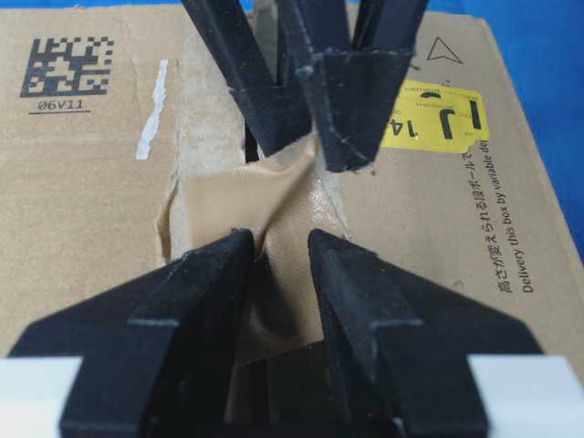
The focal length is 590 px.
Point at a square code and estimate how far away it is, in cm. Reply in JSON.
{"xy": [69, 67], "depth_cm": 21.6}
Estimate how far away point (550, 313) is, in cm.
17.6
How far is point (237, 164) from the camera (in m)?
0.187
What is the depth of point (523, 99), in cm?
36.9
